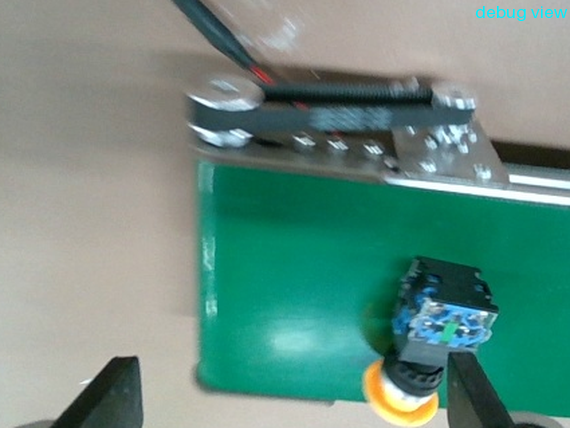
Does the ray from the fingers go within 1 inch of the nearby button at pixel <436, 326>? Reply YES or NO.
NO
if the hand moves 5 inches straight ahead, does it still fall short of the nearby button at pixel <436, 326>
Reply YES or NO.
NO
